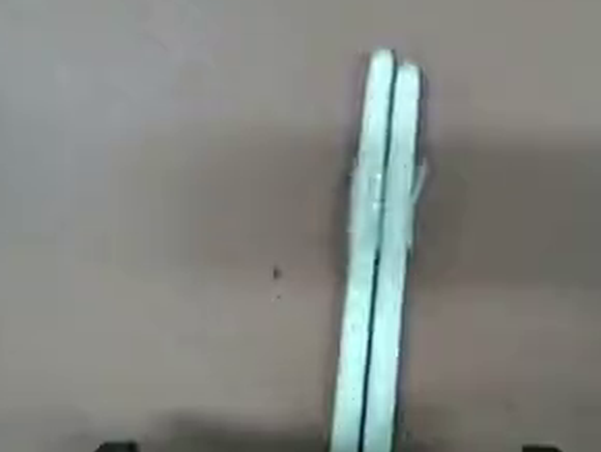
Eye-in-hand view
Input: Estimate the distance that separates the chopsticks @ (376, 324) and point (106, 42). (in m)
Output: Approx. 0.080m
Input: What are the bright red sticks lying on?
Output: They're pale, not red, and lie on a brownish surface.
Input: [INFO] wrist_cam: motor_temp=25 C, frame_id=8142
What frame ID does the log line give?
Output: The log line gives frame ID 8142.
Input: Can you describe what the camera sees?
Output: Two pale, slender sticks lie side by side on a plain brownish-grey surface, running out of the bottom of the view. A tiny dark speck sits to their left, and small dark shapes poke in at the bottom edge. The picture is somewhat blurry.
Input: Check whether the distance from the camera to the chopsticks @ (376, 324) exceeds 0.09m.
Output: Yes
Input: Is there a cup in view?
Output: No, there isn't one.
